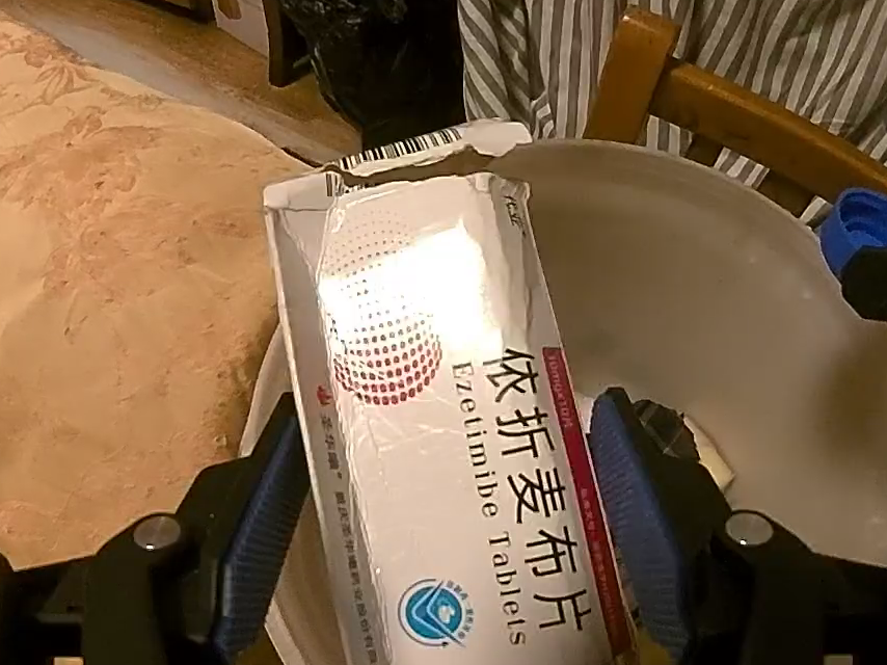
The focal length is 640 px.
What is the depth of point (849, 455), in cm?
22.7
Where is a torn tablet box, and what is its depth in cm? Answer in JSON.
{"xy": [452, 476], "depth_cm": 10.4}
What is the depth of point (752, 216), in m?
0.254
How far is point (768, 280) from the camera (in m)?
0.263
